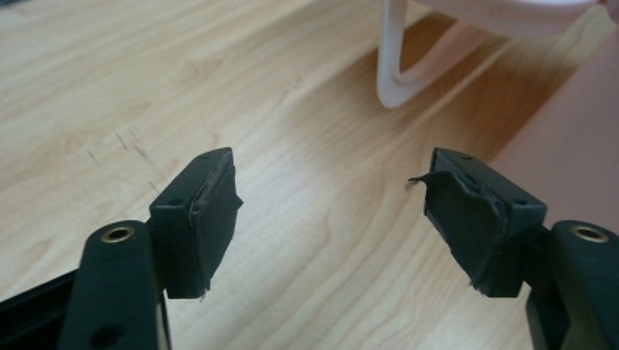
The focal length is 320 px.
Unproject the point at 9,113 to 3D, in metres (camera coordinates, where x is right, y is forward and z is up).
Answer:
(-0.216, 0.227, 0.045)

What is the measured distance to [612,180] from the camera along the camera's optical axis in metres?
0.22

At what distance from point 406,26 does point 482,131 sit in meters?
0.13

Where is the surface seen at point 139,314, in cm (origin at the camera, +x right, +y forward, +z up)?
(-2.8, 5.1, -2.3)

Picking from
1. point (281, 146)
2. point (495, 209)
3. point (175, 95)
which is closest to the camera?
point (495, 209)

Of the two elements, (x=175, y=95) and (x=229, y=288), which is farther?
(x=175, y=95)

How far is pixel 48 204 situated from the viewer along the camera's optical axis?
0.631 feet

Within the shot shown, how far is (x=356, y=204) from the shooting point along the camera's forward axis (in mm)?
200

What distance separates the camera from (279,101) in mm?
242

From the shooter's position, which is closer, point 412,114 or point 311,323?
point 311,323

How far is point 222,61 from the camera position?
261 millimetres

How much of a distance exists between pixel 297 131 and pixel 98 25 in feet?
0.70

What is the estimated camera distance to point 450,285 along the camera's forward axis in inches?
6.97

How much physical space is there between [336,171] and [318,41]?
0.13 meters

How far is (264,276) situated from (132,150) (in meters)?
0.13

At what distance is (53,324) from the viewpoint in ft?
0.20

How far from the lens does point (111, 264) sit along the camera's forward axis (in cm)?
6.1

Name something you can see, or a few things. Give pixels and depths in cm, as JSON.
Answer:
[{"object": "box wall", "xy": [577, 137], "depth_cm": 23.4}]
